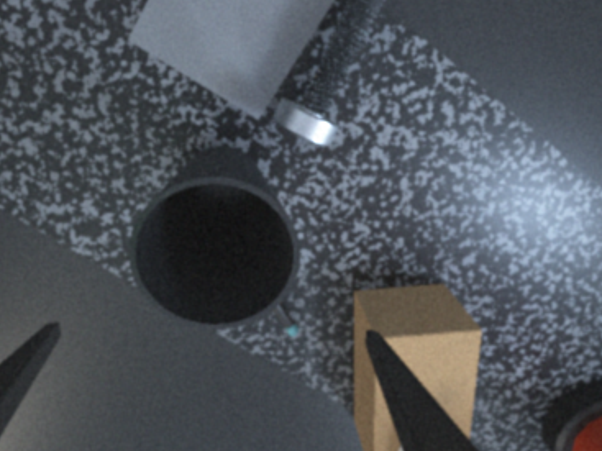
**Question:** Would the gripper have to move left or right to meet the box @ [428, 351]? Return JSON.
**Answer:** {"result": "right"}

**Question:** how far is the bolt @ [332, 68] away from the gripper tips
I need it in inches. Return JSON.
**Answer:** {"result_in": 6.3}

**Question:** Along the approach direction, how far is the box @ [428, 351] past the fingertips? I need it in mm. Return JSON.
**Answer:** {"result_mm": 109}

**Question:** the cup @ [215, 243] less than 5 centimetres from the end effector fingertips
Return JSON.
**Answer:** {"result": false}

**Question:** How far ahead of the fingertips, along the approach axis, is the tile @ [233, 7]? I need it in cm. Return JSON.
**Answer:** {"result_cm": 15.2}

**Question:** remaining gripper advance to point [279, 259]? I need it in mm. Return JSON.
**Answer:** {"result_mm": 78}

